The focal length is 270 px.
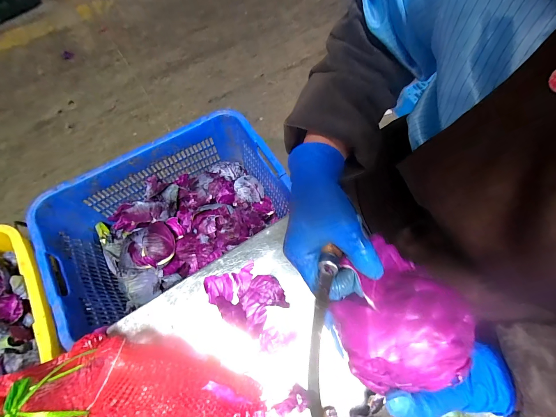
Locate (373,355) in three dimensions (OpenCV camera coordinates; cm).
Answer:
(7.4, 11.3, 20.8)

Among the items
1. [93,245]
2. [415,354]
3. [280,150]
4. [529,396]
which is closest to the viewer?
[415,354]

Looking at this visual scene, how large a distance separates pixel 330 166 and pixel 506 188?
13.3 cm

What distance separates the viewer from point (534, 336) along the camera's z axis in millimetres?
258

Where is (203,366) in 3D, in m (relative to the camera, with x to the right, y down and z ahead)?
(-0.092, 0.196, 0.335)

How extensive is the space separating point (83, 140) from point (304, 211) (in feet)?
6.243

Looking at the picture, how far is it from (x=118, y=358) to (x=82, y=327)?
0.442 metres

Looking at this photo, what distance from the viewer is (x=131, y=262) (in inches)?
30.83

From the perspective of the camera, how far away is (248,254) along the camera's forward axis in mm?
422

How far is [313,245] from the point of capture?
0.773ft

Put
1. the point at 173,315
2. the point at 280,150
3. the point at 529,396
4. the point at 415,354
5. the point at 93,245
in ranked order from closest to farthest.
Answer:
the point at 415,354 → the point at 529,396 → the point at 173,315 → the point at 93,245 → the point at 280,150

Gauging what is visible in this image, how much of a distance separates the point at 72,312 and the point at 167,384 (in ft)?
1.585

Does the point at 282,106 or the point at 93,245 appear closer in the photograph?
the point at 93,245

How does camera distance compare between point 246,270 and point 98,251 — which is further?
point 98,251

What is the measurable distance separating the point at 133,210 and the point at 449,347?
3.155 feet

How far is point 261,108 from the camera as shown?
157.8 cm

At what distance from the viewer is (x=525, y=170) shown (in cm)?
15.4

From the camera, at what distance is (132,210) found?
0.926 m

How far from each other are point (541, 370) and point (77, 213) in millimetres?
1033

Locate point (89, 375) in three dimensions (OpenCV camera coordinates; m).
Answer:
(-0.229, 0.203, 0.328)

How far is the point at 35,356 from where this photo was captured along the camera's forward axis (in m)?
0.594

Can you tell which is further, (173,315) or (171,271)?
(171,271)

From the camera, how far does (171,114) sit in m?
1.585
